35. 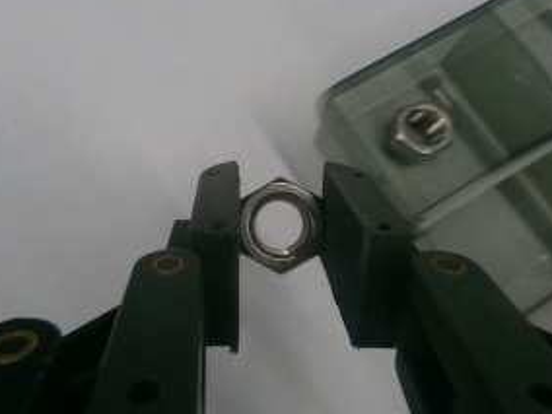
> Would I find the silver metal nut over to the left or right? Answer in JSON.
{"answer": "right"}
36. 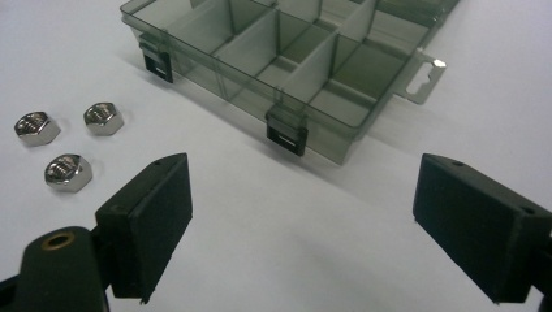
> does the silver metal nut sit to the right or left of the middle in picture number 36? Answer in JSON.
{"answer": "left"}
